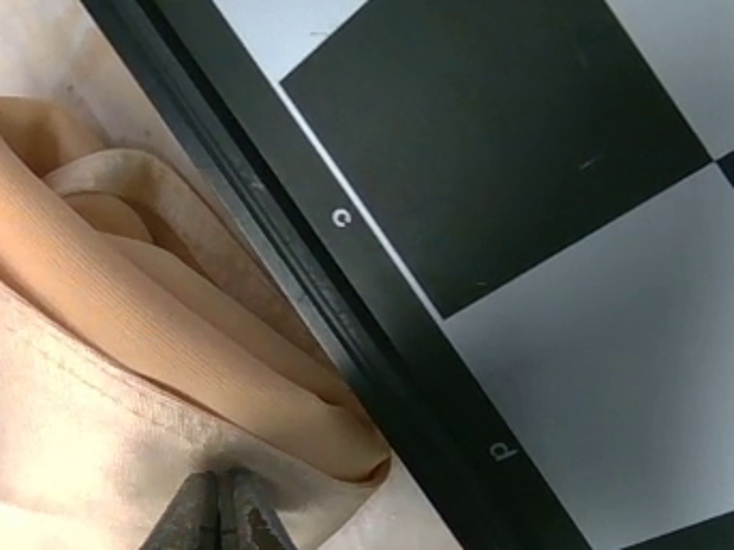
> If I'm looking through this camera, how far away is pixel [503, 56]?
The camera is 104 millimetres from pixel [503, 56].
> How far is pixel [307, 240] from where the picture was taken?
Pixel [307, 240] sits about 120 millimetres away.
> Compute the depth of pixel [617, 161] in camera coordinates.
Roughly 103 millimetres from the viewpoint.
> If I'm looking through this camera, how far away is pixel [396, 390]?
It's roughly 120 millimetres from the lens.
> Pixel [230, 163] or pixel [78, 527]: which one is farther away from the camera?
pixel [78, 527]
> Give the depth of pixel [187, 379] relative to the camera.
That's 127 millimetres.
